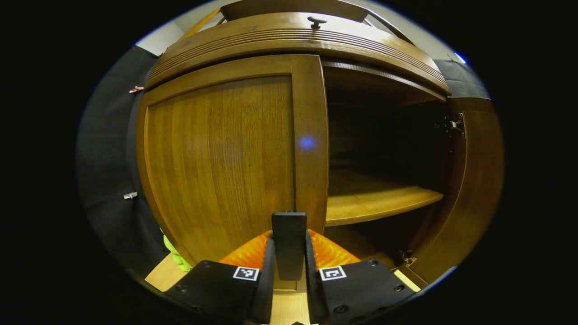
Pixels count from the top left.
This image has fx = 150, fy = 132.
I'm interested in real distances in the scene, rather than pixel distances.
Straight-line distance, the spot at (297, 253) to the spot at (379, 168): 42.7 cm.
Of the spot at (246, 207) and the spot at (297, 253), the one sitting further away is the spot at (246, 207).
The spot at (221, 146) is at a depth of 14.0 cm.
Judging by eye, the spot at (188, 212) is 15.9 cm from the camera.
The spot at (188, 212) lies at a distance from the spot at (221, 146) of about 12.2 cm.
